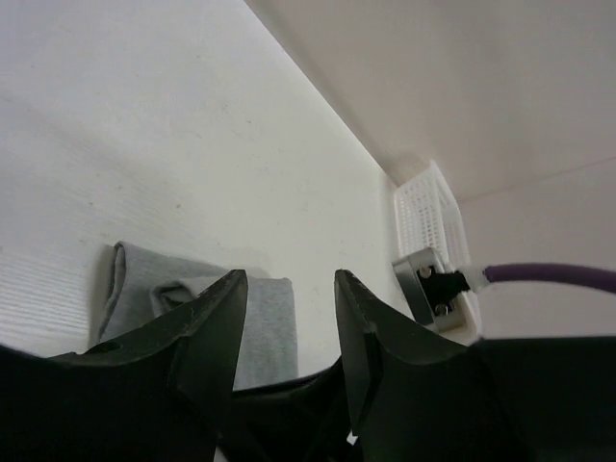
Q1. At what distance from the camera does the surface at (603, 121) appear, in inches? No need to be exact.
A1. ~29 inches.

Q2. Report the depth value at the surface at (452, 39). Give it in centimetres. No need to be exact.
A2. ~59 centimetres.

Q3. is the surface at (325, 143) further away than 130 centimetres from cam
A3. No.

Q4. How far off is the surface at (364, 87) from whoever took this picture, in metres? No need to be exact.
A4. ~0.68 metres.

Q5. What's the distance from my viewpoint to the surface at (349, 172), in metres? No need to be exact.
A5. ~0.69 metres.

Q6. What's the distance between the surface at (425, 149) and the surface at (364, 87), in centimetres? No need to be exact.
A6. ~23 centimetres.

